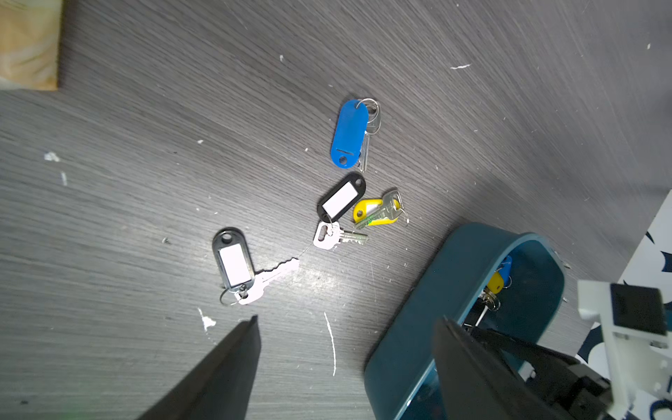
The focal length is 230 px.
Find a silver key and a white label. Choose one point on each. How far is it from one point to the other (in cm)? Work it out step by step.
Silver key: at (330, 235), depth ≈ 20.1 cm
White label: at (344, 196), depth ≈ 19.6 cm
Difference across the image ≈ 3.3 cm
Depth difference = 20.1 - 19.6 = 0.5 cm
Distance = √(difference across the image² + depth difference²) = √(3.3² + 0.5²) = 3.3 cm
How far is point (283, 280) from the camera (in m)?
0.197
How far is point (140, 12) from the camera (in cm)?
12.4
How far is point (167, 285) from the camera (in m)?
0.163
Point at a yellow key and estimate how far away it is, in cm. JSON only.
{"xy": [365, 206], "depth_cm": 20.8}
